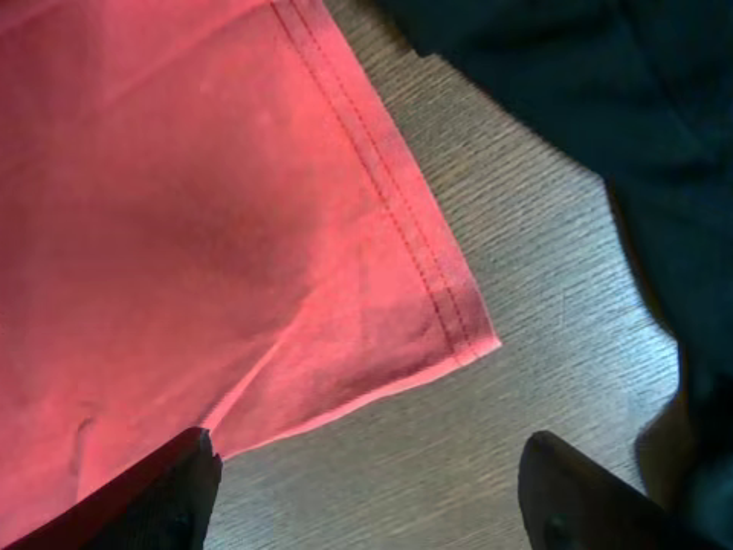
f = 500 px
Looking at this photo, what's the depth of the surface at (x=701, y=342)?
The depth is 161 mm.
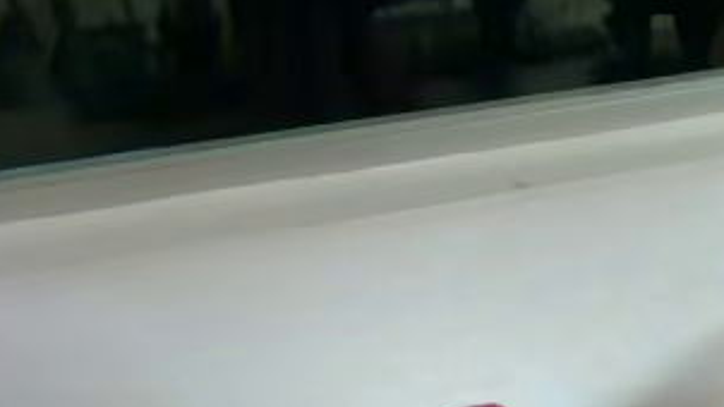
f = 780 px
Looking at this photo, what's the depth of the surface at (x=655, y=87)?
The depth is 452 mm.
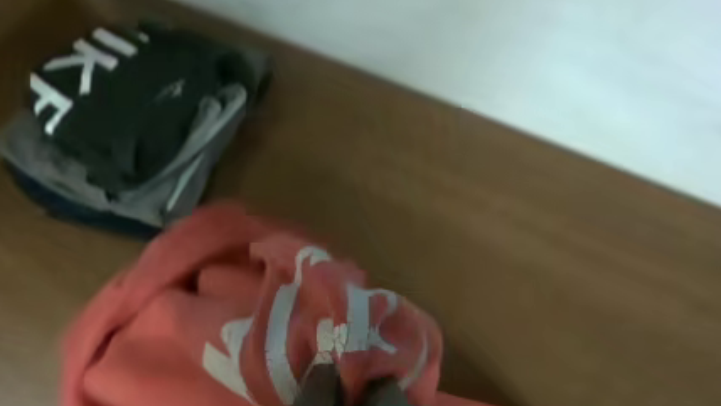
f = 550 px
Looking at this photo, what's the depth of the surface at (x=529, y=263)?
The depth is 547 mm.
